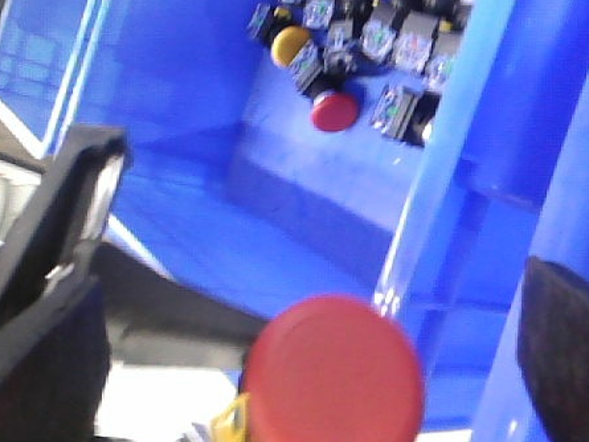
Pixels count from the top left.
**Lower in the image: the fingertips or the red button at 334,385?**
The red button at 334,385

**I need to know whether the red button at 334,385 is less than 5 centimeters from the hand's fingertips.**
Yes

